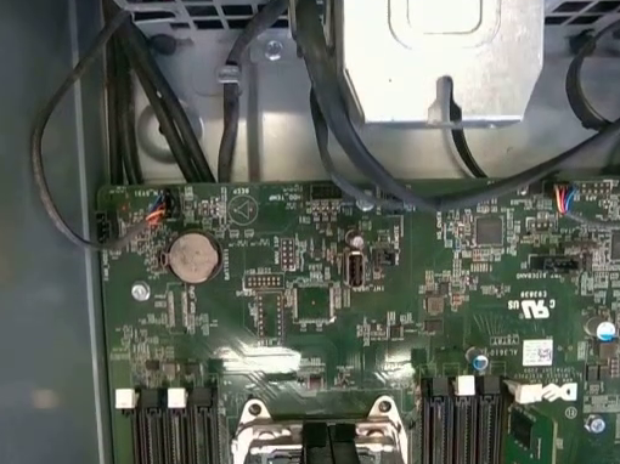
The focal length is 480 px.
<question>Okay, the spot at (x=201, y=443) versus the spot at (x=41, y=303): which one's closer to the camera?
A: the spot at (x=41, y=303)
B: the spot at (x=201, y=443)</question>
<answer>A</answer>
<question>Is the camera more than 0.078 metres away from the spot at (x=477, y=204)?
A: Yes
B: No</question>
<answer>A</answer>
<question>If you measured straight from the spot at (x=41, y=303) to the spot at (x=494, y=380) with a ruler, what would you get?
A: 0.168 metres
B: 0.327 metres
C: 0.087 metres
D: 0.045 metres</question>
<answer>A</answer>
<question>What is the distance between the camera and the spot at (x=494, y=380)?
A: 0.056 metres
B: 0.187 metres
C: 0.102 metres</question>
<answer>B</answer>
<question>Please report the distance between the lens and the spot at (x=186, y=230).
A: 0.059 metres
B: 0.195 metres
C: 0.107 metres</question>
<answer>B</answer>
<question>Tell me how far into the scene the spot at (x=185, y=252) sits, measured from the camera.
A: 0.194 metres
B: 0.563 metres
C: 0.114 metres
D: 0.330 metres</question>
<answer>A</answer>
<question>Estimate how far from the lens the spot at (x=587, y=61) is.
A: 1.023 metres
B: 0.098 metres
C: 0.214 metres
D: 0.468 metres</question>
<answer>C</answer>
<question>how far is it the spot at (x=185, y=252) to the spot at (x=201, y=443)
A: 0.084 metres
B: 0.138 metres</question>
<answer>A</answer>
